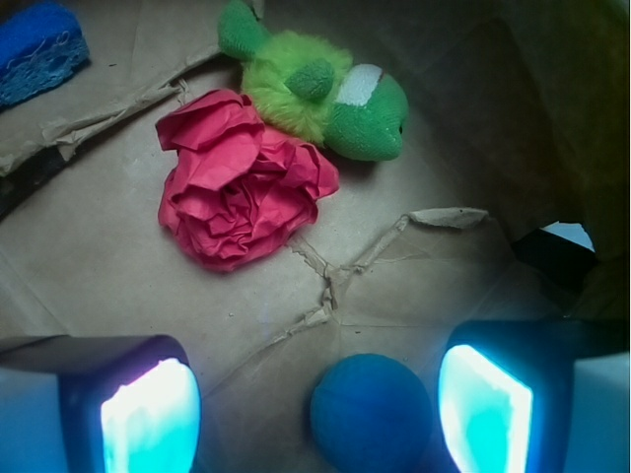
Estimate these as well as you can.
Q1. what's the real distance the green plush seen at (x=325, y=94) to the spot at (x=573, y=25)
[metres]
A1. approximately 0.074 m

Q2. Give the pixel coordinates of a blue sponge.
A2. (x=38, y=50)

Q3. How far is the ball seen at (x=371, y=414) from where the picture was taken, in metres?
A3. approximately 0.098 m

